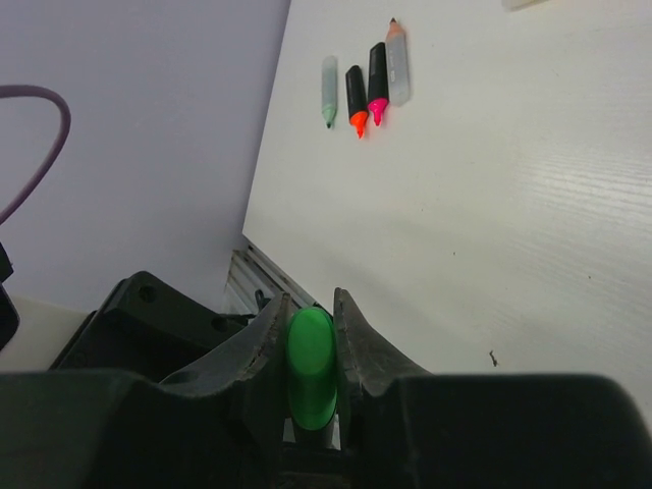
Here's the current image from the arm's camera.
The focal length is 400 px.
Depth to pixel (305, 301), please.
Its depth is about 57.1cm.
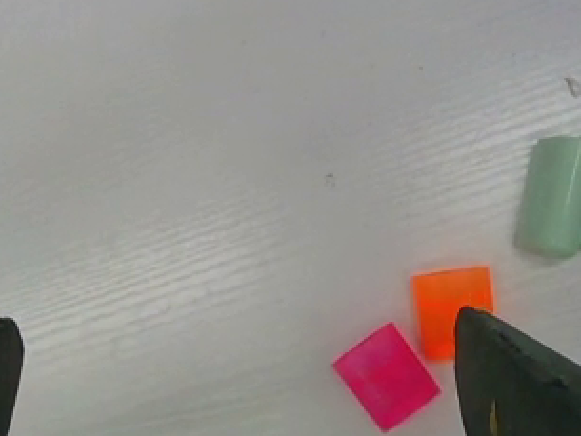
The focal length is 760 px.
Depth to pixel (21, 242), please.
Its depth is about 30.2cm.
